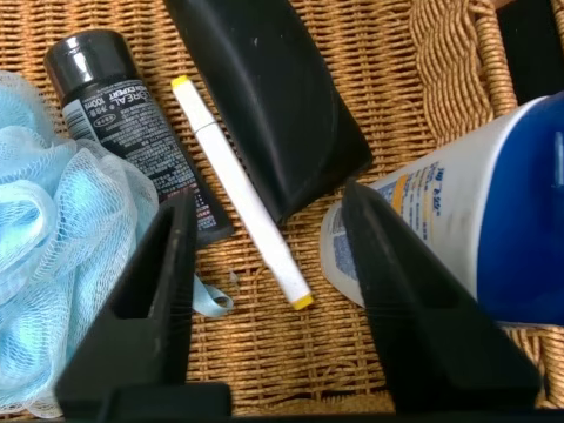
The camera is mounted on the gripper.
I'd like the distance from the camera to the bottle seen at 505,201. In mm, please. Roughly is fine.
About 88mm
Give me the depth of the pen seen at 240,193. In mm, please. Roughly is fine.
About 223mm
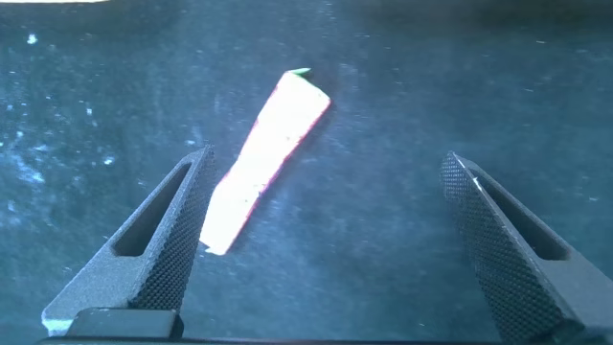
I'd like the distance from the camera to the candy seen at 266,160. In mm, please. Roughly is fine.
About 189mm
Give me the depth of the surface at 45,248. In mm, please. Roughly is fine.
About 244mm
